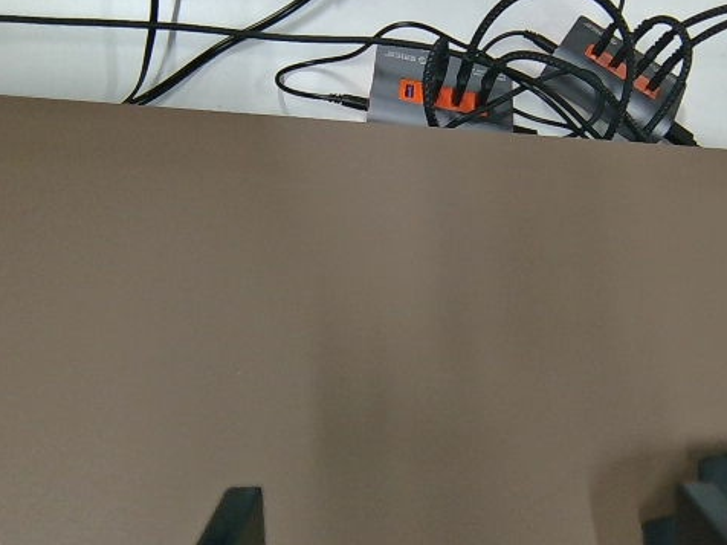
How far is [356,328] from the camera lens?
334 mm

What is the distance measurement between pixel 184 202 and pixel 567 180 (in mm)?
198

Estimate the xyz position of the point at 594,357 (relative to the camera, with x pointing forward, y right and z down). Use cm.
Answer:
(34.5, 11.4, 4.2)

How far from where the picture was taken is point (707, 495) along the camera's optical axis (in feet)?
0.430

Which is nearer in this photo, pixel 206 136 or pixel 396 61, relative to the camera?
pixel 206 136

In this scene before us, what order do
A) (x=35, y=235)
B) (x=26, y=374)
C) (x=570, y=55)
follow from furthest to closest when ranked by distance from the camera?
(x=570, y=55) > (x=35, y=235) > (x=26, y=374)

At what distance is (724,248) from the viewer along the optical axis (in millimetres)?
376

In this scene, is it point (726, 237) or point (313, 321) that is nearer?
point (313, 321)

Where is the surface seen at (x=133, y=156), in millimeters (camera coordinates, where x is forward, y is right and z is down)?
(348, -110, -56)

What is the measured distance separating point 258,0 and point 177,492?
0.315 m

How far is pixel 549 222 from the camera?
14.44 inches

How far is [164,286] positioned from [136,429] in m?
0.064

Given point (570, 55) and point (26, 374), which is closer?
point (26, 374)

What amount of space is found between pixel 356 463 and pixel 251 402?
2.09 inches

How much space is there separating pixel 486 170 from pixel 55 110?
0.215 m

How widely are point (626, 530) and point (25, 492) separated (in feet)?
0.834

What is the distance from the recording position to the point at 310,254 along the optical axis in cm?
34.4

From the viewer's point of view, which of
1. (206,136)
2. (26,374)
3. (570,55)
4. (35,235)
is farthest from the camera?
(570,55)

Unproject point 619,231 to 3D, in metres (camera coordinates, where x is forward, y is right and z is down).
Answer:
(0.370, 0.136, -0.022)

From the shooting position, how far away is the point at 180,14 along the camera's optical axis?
0.452 meters

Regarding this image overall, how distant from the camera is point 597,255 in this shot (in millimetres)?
364

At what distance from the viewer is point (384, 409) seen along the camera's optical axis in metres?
0.323

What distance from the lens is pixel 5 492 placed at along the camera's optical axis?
29.2cm
